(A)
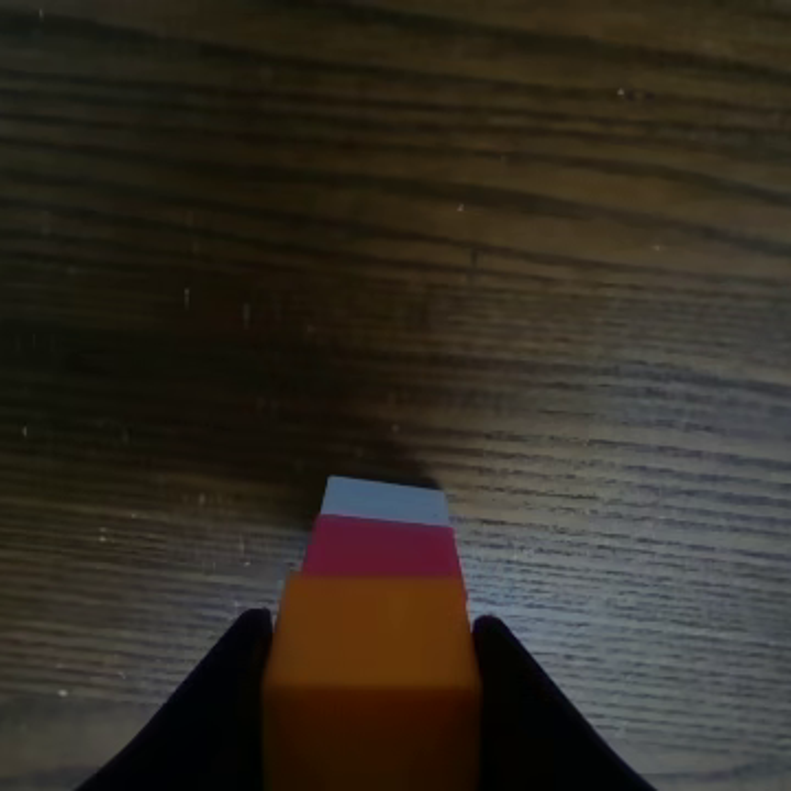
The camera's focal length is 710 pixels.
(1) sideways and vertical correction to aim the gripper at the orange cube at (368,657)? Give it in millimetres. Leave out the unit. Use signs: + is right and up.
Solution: [1, 11]
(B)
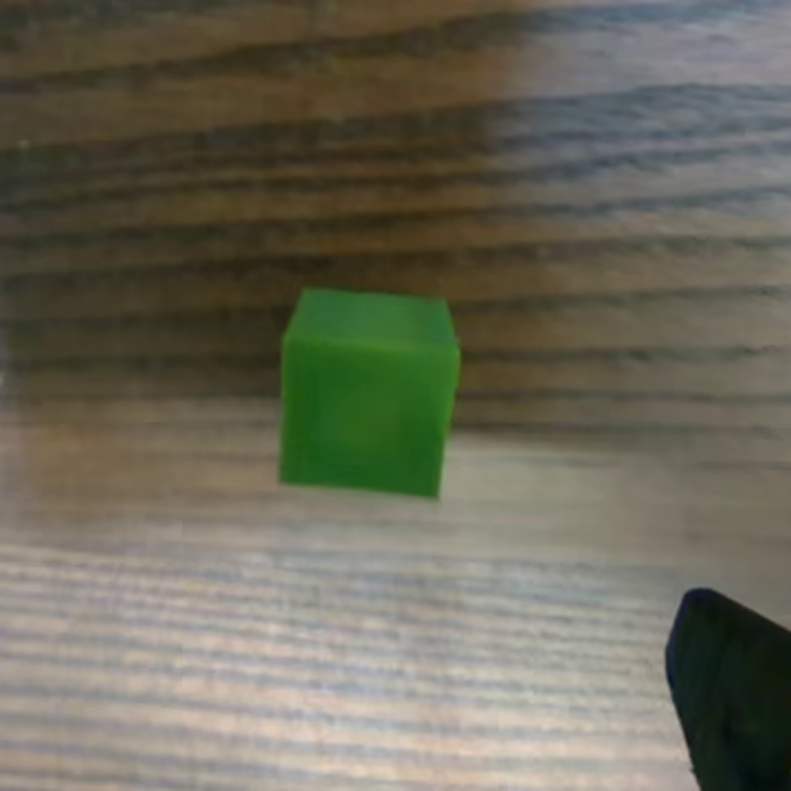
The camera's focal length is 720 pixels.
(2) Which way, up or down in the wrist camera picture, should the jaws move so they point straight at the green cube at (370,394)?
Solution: up
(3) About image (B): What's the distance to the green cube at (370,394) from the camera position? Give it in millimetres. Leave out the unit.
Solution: 104
